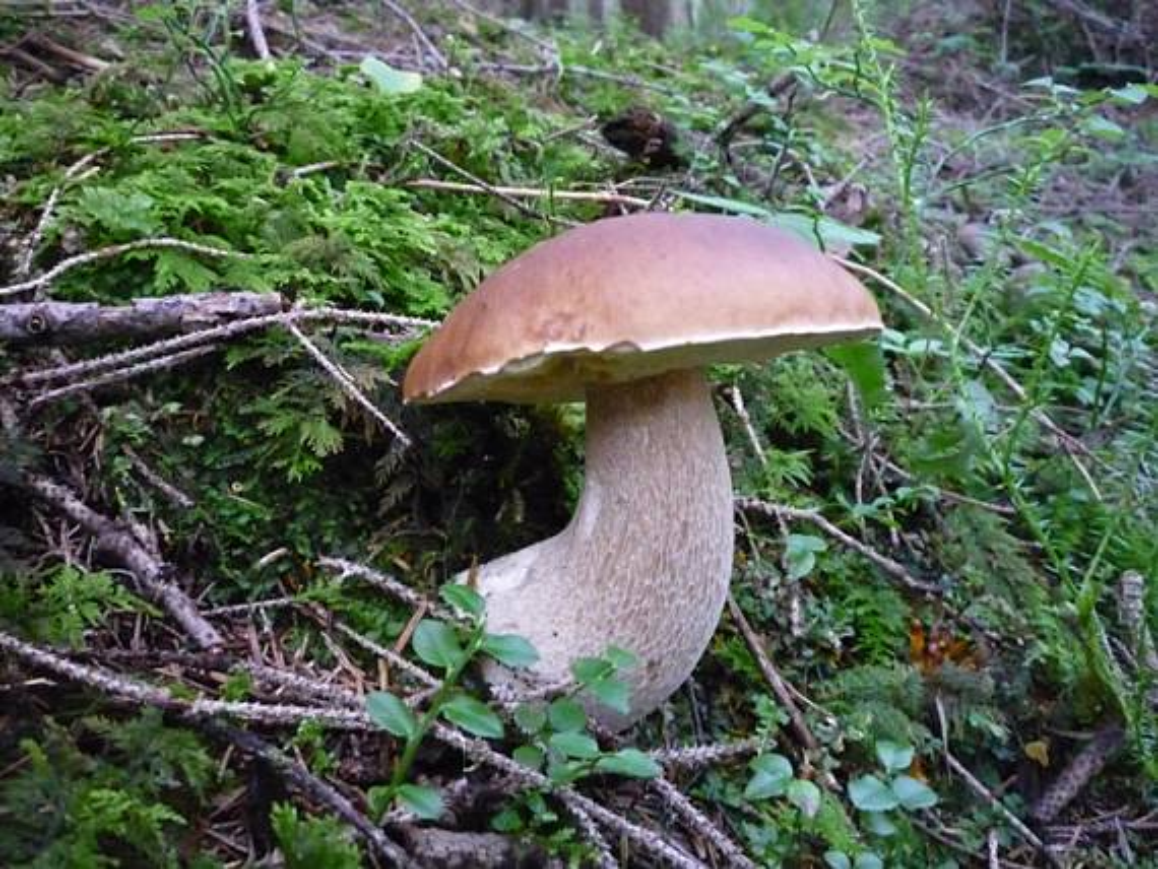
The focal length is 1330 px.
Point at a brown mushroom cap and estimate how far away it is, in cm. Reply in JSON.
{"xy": [636, 307], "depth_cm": 33.4}
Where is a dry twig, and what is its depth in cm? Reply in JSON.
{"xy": [129, 557], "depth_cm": 38.3}
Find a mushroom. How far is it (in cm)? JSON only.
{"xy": [636, 421], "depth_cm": 39.2}
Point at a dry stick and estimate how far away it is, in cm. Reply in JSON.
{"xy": [216, 338], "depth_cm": 42.0}
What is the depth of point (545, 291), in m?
0.344
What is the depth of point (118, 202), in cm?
44.9
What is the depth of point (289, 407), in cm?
42.4
